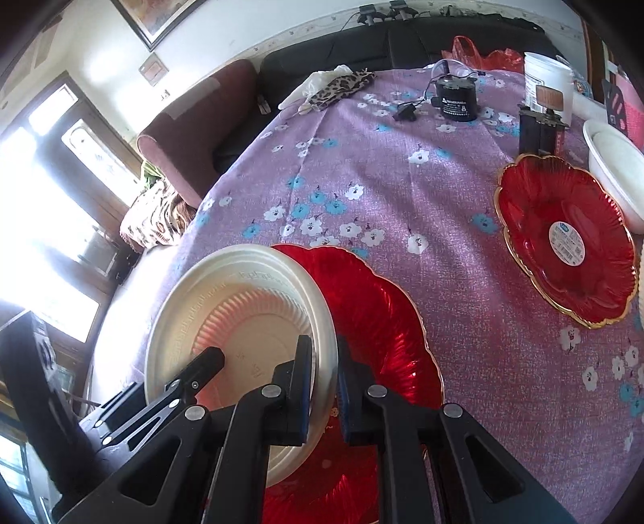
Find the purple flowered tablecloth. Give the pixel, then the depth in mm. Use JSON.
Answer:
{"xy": [403, 194], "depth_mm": 216}

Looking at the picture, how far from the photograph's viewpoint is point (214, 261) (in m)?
0.157

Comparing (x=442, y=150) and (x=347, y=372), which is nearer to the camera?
(x=347, y=372)

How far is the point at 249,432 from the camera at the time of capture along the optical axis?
0.058m

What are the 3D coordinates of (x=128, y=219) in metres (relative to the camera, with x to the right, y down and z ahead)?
(-1.854, -0.572, 1.839)

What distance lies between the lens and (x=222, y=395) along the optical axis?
0.514 feet

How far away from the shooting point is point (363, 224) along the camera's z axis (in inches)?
8.61

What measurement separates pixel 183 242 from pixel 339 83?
16.86 inches

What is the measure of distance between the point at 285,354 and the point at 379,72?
61.9cm

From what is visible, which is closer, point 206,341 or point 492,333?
point 492,333

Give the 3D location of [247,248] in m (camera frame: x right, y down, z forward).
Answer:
(-0.043, -0.018, 0.145)

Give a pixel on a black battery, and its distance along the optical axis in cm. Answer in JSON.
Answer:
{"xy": [457, 99], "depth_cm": 22.3}

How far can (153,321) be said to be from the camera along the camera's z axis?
26.1cm

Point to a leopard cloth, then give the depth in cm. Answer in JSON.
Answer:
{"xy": [342, 91], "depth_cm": 38.6}

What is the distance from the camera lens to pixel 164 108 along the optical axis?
2.863ft

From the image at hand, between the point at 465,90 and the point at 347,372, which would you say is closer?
the point at 347,372

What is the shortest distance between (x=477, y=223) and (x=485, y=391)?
0.436 ft

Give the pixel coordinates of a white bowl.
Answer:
(616, 169)

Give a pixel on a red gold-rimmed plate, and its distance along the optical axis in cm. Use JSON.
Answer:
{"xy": [378, 323], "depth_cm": 12.6}

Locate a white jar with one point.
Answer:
(548, 82)

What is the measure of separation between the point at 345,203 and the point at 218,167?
1276mm

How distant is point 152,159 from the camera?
3.182ft

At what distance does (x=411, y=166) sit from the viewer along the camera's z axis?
231mm
